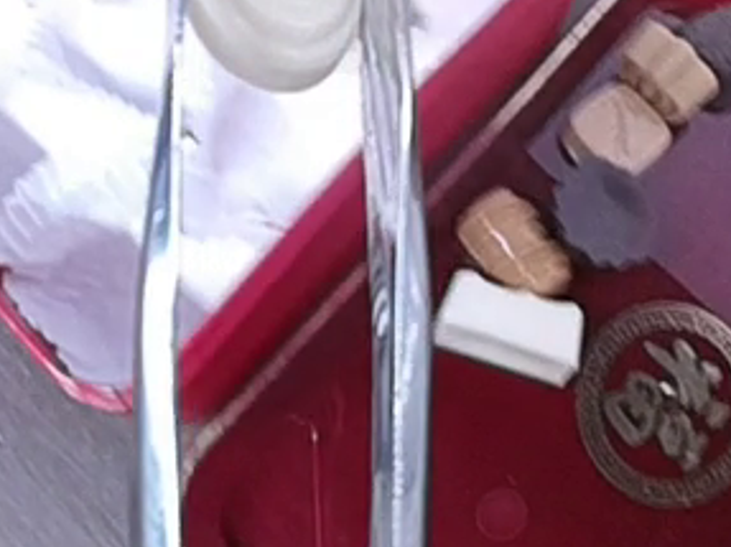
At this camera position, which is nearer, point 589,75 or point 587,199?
point 587,199

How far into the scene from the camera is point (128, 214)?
0.224 meters

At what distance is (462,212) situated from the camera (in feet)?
0.763

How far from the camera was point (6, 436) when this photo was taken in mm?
226

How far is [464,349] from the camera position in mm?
223

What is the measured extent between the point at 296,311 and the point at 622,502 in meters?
0.101

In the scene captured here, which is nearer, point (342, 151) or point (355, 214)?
point (355, 214)

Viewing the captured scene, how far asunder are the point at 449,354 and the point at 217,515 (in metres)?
0.074

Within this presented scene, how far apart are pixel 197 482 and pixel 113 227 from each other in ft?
0.236

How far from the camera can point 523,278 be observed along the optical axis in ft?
0.714

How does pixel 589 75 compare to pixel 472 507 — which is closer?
pixel 472 507

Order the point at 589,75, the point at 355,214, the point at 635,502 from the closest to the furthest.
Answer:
the point at 355,214
the point at 635,502
the point at 589,75

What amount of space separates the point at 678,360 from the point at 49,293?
170mm

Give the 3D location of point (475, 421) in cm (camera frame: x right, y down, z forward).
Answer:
(2.9, 3.9, 22.5)

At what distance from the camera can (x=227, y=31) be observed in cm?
11.5

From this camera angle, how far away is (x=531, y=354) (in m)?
0.212

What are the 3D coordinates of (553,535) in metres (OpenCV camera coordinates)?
(0.051, 0.068, 0.217)

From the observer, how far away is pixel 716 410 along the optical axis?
0.736ft

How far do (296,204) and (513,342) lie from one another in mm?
65

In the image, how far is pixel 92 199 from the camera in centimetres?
22.0

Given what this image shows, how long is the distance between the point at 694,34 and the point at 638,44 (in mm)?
20

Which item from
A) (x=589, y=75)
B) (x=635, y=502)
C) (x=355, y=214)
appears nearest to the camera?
(x=355, y=214)

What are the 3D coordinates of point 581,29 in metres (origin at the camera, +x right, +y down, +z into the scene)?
(0.062, -0.069, 0.233)
